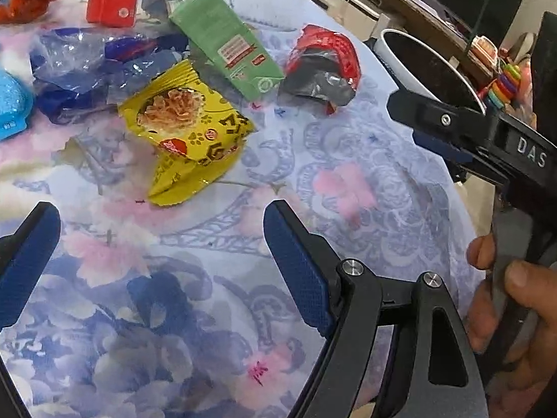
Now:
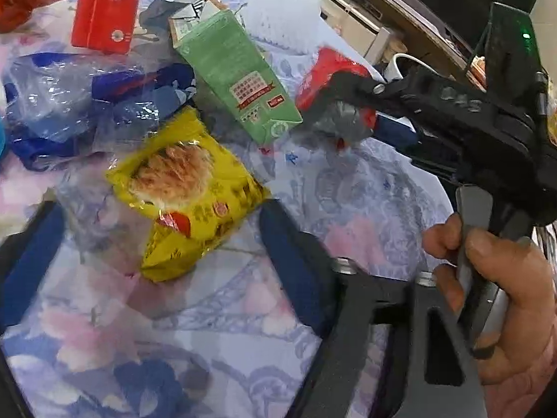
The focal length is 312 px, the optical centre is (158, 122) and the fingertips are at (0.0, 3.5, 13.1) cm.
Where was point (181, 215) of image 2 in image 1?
[179, 141]
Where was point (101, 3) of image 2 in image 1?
out of view
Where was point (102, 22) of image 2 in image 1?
[110, 3]
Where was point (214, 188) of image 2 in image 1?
[205, 119]
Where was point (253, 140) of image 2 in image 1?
[244, 97]
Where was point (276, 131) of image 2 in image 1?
[262, 87]
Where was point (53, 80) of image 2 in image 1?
[72, 47]
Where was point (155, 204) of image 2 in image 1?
[158, 133]
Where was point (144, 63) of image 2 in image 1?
[147, 33]
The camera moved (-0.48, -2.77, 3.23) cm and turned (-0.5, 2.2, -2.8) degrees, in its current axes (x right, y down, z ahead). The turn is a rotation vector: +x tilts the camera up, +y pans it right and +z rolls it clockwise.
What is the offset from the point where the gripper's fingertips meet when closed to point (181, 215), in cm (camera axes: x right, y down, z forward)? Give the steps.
In image 1: (179, 141)
Lens distortion: small
Without the rotation = (179, 141) rotated by (0.5, -2.2, 2.8) degrees = (166, 139)
Disparity in y = 139 - 215 = -76 px
Pixels from centre = 139 - 122 = 17 px
Depth = (focal length × move down - pixels from centre × move ahead) / disparity = (312 × (-2.77) - 17 × 3.23) / (-76) = (-864.24 - 54.91) / (-76) = -919.15 / (-76) = 12.1 cm
Right of the camera = (x - centre x) × depth / focal length = (181 - 158) × 12.1 / 312 = 0.9 cm
Down from the camera = (y - centre y) × depth / focal length = (215 - 122) × 12.1 / 312 = 3.6 cm
Offset = (right, down, depth) - fingertips = (0.9, 3.6, 12.1) - (0.0, 3.5, 13.1) = (0.9, 0.1, -1.0) cm
Is that point where the fingertips would close? yes
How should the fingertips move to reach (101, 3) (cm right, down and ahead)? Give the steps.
In image 1: out of view, so can't triangulate
Depth by eye ≈ 14.5 cm
Right of the camera ≈ -2.8 cm
Down from the camera ≈ -5.9 cm
Offset = (right, down, depth) - fingertips = (-2.8, -5.9, 14.5) - (0.0, 3.5, 13.1) = (-2.8, -9.4, 1.4) cm
Is that point where the fingertips would close? no
